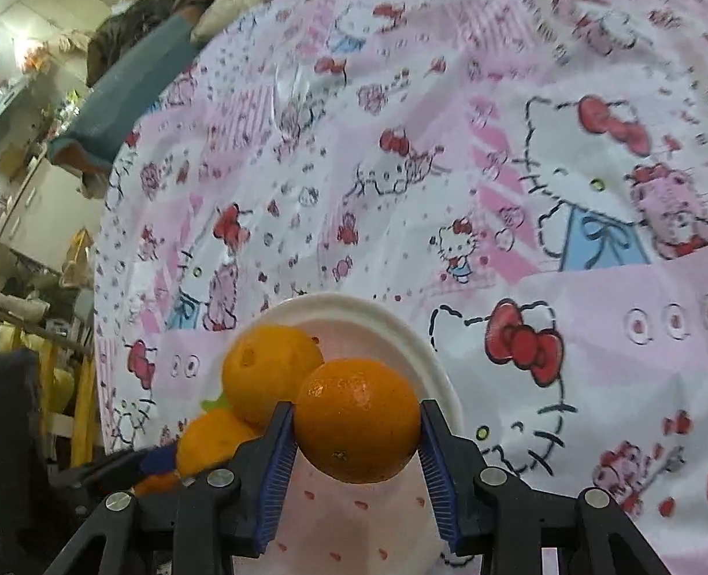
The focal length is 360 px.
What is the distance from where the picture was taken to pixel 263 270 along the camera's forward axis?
0.272 metres

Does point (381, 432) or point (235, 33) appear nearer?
point (381, 432)

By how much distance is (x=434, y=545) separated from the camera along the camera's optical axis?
4.75 inches

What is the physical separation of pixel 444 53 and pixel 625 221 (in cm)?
21.8

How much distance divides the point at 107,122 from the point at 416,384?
21.12 inches

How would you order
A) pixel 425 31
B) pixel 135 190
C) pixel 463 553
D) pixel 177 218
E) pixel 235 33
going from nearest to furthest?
pixel 463 553 < pixel 425 31 < pixel 177 218 < pixel 135 190 < pixel 235 33

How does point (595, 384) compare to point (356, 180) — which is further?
point (356, 180)

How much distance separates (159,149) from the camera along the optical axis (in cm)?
41.0

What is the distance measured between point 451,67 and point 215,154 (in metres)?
0.282

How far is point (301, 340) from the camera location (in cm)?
19.9

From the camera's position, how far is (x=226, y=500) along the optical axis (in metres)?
0.065

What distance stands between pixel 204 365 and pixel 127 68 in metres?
0.537

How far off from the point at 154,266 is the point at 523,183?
358 mm

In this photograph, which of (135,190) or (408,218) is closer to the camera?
(408,218)

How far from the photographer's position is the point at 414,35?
0.300 m

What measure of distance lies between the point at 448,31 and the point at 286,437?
36.7cm

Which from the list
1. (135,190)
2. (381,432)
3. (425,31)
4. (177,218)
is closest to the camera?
(381,432)

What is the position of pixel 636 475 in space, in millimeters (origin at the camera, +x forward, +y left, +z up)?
(105, -127, -80)

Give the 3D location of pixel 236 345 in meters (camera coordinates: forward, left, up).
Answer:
(0.202, 0.070, -0.033)

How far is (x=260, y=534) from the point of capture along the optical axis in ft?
0.193

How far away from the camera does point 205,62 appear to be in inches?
17.05

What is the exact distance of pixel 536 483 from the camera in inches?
4.97

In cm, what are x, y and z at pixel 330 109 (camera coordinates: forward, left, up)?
(30.6, 2.2, 16.8)
